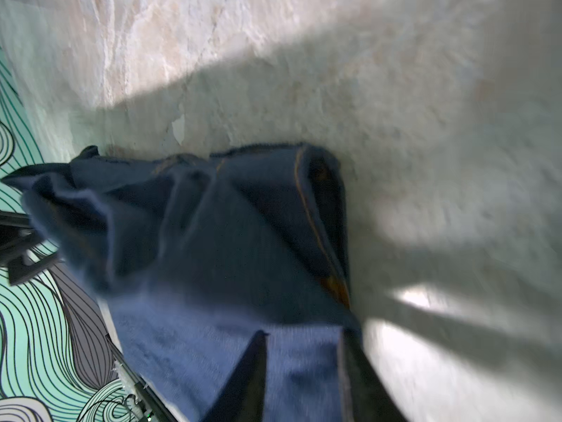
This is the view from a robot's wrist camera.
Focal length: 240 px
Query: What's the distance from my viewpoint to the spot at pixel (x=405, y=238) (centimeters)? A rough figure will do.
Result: approx. 8 centimeters
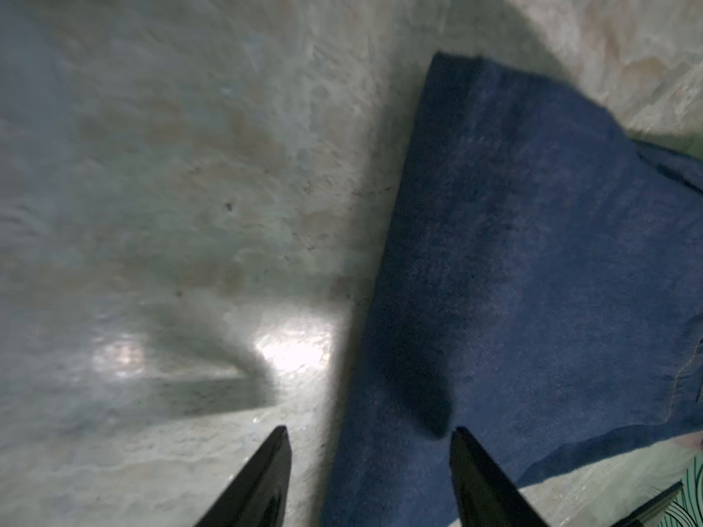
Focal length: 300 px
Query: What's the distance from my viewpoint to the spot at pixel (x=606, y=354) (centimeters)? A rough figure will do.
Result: approx. 16 centimeters
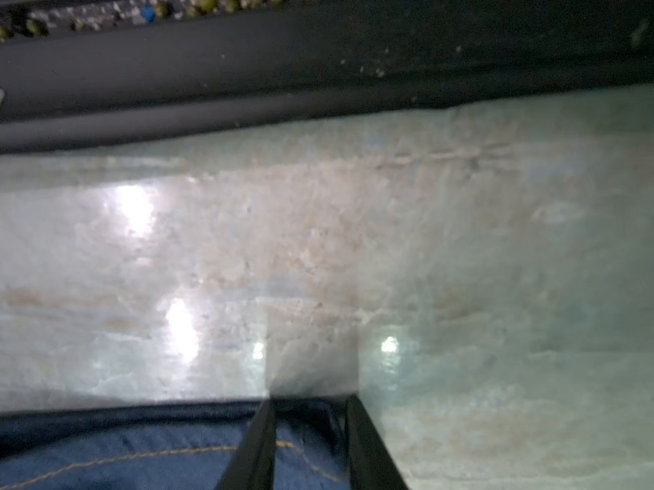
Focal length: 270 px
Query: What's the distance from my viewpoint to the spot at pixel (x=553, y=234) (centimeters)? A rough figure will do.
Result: approx. 7 centimeters
